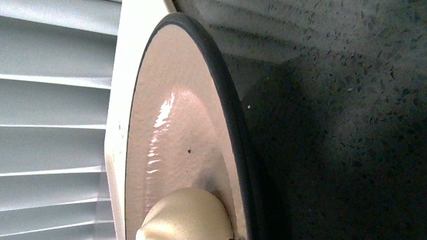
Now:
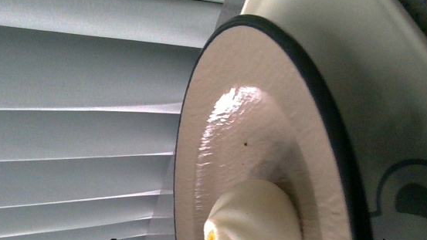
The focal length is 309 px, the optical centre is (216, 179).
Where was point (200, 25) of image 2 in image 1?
[111, 17]
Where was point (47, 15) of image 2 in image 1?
[6, 4]
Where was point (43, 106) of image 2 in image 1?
[2, 73]
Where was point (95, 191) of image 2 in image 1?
[43, 165]
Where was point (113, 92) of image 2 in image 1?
[54, 66]
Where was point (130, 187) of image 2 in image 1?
[74, 161]
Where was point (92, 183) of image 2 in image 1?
[40, 157]
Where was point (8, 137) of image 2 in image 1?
out of view
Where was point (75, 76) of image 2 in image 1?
[25, 53]
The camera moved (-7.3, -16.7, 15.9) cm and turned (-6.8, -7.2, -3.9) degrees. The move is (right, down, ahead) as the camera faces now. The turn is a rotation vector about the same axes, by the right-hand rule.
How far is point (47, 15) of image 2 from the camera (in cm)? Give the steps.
In image 1: (6, 4)
Lens distortion: small
Without the rotation = (6, 4) rotated by (6.8, 7.2, 3.9) degrees = (58, -46)
Parallax in y = -46 − 15 = -61 px
Pixels from centre = -46 − 179 = -225 px
Depth = (focal length × move down − pixels from centre × move ahead) / parallax = (309 × (-16.7) − (-225) × 15.9) / (-61) = (-5160.3 − (-3577.5)) / (-61) = -1582.8 / (-61) = 25.9 cm
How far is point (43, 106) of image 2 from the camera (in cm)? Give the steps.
In image 1: (2, 73)
Lens distortion: small
Without the rotation = (2, 73) rotated by (6.8, 7.2, 3.9) degrees = (55, 27)
Parallax in y = 27 − 106 = -79 px
Pixels from centre = 27 − 179 = -152 px
Depth = (focal length × move down − pixels from centre × move ahead) / parallax = (309 × (-16.7) − (-152) × 15.9) / (-79) = (-5160.3 − (-2416.8)) / (-79) = -2743.5 / (-79) = 34.7 cm
